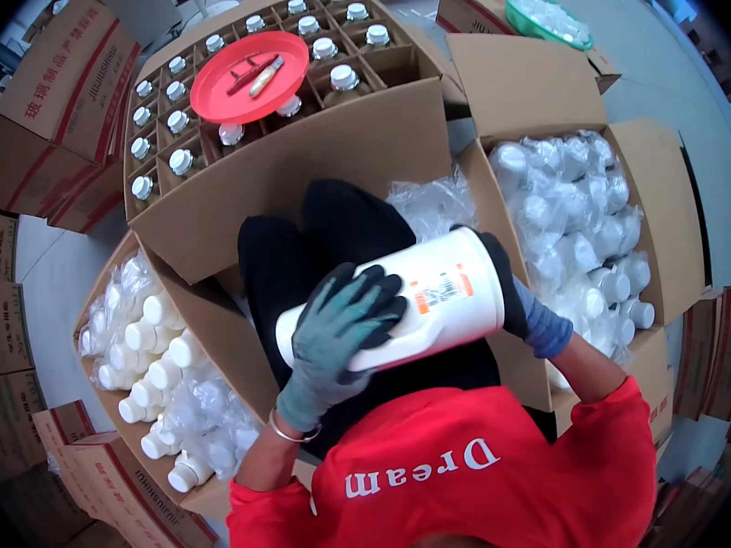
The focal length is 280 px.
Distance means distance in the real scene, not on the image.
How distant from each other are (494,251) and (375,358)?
15.5 centimetres

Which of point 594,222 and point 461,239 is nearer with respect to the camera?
point 461,239

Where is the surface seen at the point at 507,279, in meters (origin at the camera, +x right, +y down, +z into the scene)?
(0.141, 0.006, 0.254)

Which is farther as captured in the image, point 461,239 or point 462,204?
point 462,204

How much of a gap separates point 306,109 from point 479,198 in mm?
418

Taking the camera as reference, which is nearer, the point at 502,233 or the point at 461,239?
the point at 461,239

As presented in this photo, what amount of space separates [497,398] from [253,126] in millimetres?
622

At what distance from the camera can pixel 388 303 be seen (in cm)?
25.2

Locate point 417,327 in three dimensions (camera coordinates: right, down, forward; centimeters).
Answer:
(4.6, 4.7, 24.5)

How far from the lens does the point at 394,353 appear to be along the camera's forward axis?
0.773 ft

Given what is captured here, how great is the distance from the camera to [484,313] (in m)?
0.258

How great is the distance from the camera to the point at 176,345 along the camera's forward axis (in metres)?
0.550

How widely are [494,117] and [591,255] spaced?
0.423 metres

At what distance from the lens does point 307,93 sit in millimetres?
427

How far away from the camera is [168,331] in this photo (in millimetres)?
611

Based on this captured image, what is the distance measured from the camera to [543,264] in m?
0.531

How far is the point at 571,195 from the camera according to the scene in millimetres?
545

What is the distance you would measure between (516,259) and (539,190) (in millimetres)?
193

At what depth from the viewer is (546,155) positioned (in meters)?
0.546

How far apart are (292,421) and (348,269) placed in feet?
0.554

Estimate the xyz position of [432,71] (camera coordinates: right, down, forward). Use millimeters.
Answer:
(133, -394, 429)
